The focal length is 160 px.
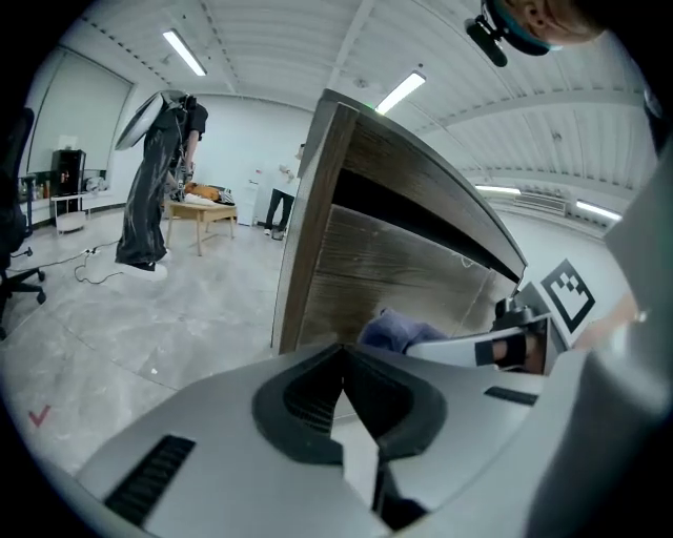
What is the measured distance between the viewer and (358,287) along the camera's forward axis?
0.545 ft

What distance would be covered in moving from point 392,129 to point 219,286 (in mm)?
1256

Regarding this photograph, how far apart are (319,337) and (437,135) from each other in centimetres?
397.1

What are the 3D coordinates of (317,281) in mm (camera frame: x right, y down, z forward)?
(-20, 12, 148)

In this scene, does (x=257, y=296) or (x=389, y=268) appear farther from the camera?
(x=257, y=296)

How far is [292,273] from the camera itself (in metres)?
0.138

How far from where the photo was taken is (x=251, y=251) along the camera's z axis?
5.767 feet

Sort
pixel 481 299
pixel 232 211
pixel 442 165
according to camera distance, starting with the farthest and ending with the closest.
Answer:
1. pixel 232 211
2. pixel 481 299
3. pixel 442 165

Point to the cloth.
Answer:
[395, 332]

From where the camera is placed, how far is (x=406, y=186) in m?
0.137

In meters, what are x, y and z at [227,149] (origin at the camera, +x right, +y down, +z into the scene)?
(-2.238, -2.397, 2.382)

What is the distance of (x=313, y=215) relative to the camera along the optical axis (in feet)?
0.406

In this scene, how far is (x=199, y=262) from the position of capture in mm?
1134

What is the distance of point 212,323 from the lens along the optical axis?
2.216 feet

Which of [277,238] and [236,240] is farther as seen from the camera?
[277,238]

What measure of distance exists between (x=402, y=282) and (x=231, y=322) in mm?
895

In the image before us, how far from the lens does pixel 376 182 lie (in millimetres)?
128

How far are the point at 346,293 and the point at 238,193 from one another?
3699 mm

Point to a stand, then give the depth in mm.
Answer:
(384,262), 164 mm

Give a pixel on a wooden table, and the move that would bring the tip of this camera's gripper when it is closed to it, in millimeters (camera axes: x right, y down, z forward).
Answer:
(205,215), offset (-1189, -518, 1026)
